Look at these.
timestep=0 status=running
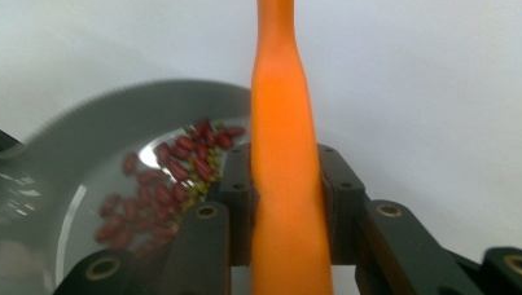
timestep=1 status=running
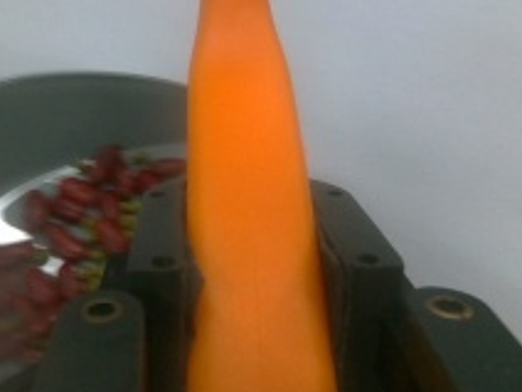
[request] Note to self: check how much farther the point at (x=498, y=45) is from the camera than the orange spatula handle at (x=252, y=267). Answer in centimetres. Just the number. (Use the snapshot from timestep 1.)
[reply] 14.6
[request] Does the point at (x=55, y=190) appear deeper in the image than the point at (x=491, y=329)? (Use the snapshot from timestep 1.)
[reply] Yes.
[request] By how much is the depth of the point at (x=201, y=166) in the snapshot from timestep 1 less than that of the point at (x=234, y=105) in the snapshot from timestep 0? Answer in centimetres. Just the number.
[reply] 9.0
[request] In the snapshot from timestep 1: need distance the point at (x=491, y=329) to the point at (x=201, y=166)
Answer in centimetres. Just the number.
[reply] 5.8
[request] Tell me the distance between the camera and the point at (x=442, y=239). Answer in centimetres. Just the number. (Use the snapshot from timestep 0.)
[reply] 14.7
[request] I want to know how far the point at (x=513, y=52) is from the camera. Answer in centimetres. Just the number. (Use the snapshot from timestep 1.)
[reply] 23.1
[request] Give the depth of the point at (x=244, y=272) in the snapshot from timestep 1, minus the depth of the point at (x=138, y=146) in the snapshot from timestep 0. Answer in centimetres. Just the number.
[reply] -9.9
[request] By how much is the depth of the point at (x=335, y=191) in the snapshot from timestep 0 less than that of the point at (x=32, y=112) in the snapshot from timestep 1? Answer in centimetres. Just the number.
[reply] 10.1
